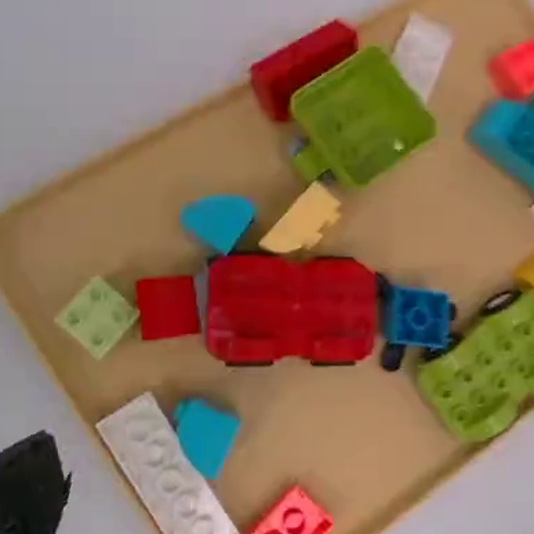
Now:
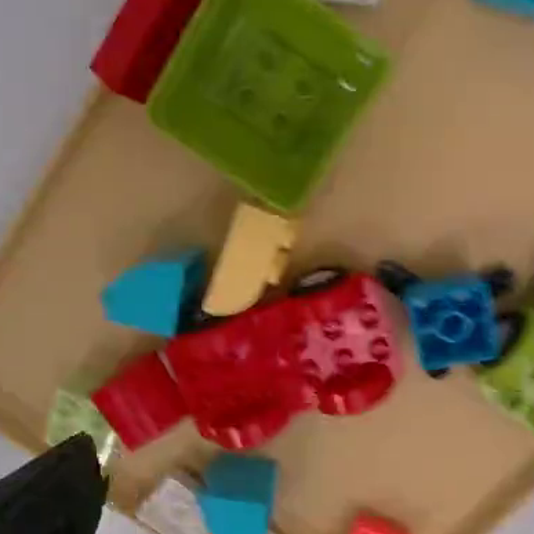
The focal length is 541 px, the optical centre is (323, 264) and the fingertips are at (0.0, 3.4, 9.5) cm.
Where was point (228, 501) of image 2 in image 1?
[207, 414]
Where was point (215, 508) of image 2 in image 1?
[192, 419]
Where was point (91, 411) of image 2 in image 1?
[119, 303]
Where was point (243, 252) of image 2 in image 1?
[301, 214]
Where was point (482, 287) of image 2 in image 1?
[445, 295]
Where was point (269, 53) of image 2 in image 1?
[362, 108]
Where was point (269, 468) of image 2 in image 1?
[233, 416]
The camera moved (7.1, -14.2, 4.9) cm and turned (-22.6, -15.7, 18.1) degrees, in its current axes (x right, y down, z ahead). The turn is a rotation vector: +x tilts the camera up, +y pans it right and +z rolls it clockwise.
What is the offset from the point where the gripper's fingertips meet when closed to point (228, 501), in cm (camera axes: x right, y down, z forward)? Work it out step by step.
Match in image 1: (207, 414)
Lens distortion: small
Corrected for the turn = (207, 414) rotated by (22.6, 15.7, -18.1) degrees = (375, 202)
Disparity in y = 202 - 501 = -299 px
Pixels from centre = 202 - 264 = -62 px
Depth = (focal length · move down - pixels from centre · move ahead) / disparity = (541 · (-14.2) - (-62) · 4.9) / (-299) = (-7682.2 - (-303.8)) / (-299) = -7378.4 / (-299) = 24.7 cm
Right of the camera = (x - centre x) · depth / focal length = (228 - 323) · 24.7 / 541 = -4.3 cm
Down from the camera = (y - centre y) · depth / focal length = (501 - 264) · 24.7 / 541 = 10.8 cm
Offset = (right, down, depth) - fingertips = (-4.3, 10.8, 24.7) - (0.0, 3.4, 9.5) = (-4.3, 7.4, 15.2) cm
Would closing now pinch that exact spot? no
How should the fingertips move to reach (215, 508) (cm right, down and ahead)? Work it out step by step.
Match in image 1: (192, 419)
Lens distortion: small
Corrected for the turn = (192, 419) rotated by (22.6, 15.7, -18.1) degrees = (363, 211)
Disparity in y = 211 - 508 = -297 px
Pixels from centre = 211 - 264 = -53 px
Depth = (focal length · move down - pixels from centre · move ahead) / disparity = (541 · (-14.2) - (-53) · 4.9) / (-297) = (-7682.2 - (-259.7)) / (-297) = -7422.5 / (-297) = 25.0 cm
Right of the camera = (x - centre x) · depth / focal length = (215 - 323) · 25.0 / 541 = -5.0 cm
Down from the camera = (y - centre y) · depth / focal length = (508 - 264) · 25.0 / 541 = 11.3 cm
Offset = (right, down, depth) - fingertips = (-5.0, 11.3, 25.0) - (0.0, 3.4, 9.5) = (-5.0, 7.9, 15.5) cm
Would closing now pinch that exact spot? no
